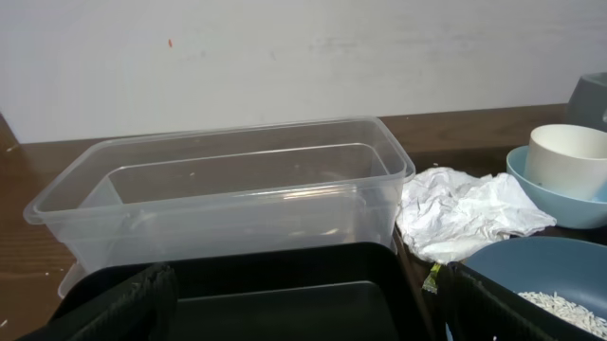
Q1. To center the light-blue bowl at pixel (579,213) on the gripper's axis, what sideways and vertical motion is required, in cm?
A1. 26.7 centimeters to the right, 9.6 centimeters down

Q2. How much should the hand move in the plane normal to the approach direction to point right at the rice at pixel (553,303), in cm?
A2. 20.0 centimeters to the right, 13.2 centimeters down

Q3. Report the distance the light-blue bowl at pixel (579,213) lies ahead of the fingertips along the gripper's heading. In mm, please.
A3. Approximately 179 millimeters

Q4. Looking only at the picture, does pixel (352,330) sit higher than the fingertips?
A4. Nope

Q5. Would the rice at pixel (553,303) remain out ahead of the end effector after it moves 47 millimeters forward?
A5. Yep

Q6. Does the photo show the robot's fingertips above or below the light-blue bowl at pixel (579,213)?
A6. Below

